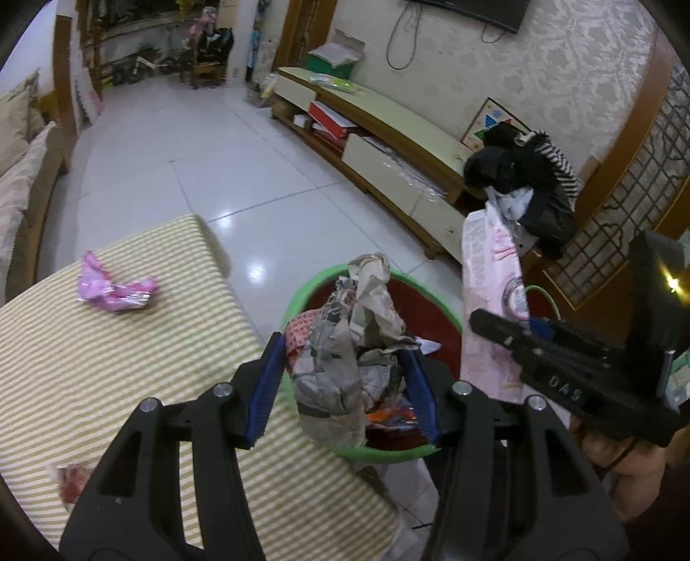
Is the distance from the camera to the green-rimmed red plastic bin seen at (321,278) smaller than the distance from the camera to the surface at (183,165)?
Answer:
yes
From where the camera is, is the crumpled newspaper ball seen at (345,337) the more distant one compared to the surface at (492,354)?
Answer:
no
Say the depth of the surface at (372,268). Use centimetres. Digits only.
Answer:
11.5
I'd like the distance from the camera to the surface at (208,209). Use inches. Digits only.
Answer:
38.6
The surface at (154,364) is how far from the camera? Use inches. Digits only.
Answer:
8.6
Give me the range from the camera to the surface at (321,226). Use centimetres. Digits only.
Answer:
107.5
